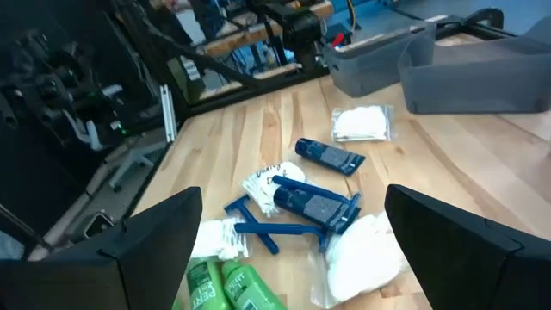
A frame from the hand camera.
**If a robot mixed up left and right and fetched what it thought was the right one of the white packet at (360, 124) and the bright green bottle at (250, 294) in this image, which would it bring, the white packet at (360, 124) or the bright green bottle at (250, 294)?**
the bright green bottle

**Held up as a printed transparency and seen from its reverse side, which side of the bright green bottle at (250, 294) would the white packet at (360, 124) be on, left or right?**
left

**If someone denied that the bright green bottle at (250, 294) is farther from the camera than the white packet at (360, 124), would they be wrong or right?**
right

